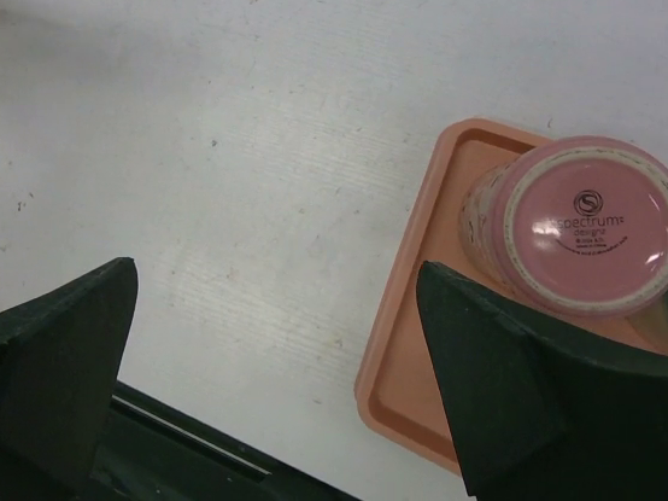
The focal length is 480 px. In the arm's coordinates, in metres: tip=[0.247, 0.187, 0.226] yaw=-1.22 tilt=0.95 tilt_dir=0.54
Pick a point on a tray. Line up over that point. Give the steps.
Tray: pixel (397, 386)
Where the gripper would land: (352, 249)
Offset right in the picture ≈ 0.033 m
Offset up in the picture ≈ -0.098 m
Picture right, in the arm's axes = (cos(yaw), sin(yaw)) = (cos(-1.22), sin(-1.22)) = (0.344, -0.939)
Picture up, in the arm's axes = (-sin(yaw), cos(yaw)) = (0.939, 0.344)
Move = offset right * picture right + offset up * picture up = 0.033 * (0.344, -0.939) + (-0.098) * (0.939, 0.344) = (-0.081, -0.065) m
New position = tip + move = (0.247, 0.187) + (-0.081, -0.065) = (0.166, 0.122) m
Distance to move = sqrt((-0.081)^2 + (-0.065)^2) = 0.104 m
Lined up to begin with (within 0.02 m)? 0.104 >= 0.02, so no
